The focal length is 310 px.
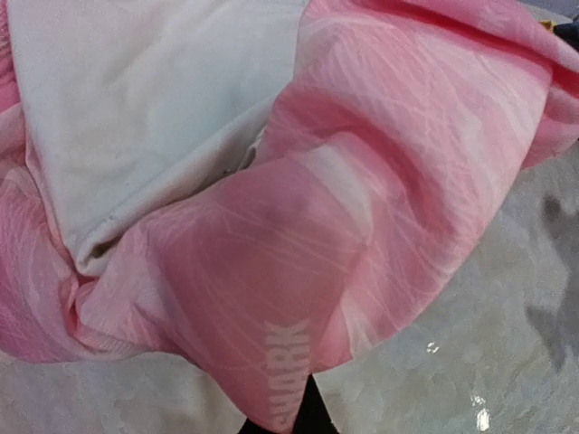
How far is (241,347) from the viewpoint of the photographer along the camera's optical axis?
61mm

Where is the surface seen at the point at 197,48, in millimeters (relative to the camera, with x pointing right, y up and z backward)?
(-54, 100, -164)

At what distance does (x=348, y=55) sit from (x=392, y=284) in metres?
0.055

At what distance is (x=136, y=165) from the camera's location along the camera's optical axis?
0.107 metres

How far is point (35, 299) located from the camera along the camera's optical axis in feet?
0.214

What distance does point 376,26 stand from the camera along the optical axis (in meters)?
0.066

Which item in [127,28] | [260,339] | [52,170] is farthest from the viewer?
[127,28]

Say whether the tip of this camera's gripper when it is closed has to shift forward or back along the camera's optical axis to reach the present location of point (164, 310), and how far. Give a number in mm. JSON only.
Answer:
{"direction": "back", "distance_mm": 28}

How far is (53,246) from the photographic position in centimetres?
7.9

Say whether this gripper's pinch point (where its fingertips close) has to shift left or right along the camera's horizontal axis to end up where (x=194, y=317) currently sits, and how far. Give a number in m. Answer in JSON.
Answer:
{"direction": "left", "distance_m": 0.021}

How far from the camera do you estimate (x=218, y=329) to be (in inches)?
2.41

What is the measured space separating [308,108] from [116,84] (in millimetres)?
94

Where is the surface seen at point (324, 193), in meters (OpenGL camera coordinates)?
(0.007, 0.004, -0.062)

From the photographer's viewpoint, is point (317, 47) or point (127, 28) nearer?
point (317, 47)

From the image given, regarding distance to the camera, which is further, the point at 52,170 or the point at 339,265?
the point at 52,170

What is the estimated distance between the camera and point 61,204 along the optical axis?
8.5cm

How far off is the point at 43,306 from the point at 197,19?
0.595 ft

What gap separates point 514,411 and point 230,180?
0.267m

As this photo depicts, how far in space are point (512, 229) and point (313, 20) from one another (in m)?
0.212

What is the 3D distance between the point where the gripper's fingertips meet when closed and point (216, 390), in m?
0.081

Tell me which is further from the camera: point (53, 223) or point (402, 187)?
point (53, 223)

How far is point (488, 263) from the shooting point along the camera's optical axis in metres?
0.184

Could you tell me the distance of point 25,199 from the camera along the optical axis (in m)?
0.082

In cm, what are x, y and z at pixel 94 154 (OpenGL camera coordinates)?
(-6.9, 2.1, -9.4)

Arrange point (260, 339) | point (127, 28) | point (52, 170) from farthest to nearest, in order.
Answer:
point (127, 28) → point (52, 170) → point (260, 339)

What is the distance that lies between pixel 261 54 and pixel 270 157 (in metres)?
0.135

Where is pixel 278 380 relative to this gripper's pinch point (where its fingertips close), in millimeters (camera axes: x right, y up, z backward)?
(-2, 16, 32)
